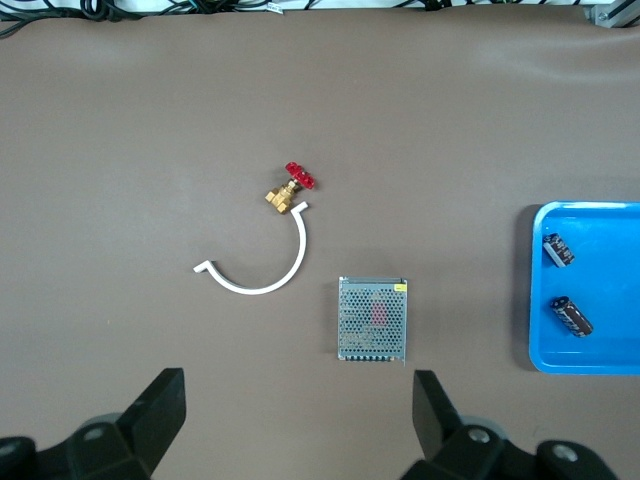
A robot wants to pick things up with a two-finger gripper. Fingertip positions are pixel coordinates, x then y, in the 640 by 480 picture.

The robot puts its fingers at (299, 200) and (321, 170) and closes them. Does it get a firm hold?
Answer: Yes

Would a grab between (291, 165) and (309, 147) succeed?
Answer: No

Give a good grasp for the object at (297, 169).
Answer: [[292, 186], [310, 168]]

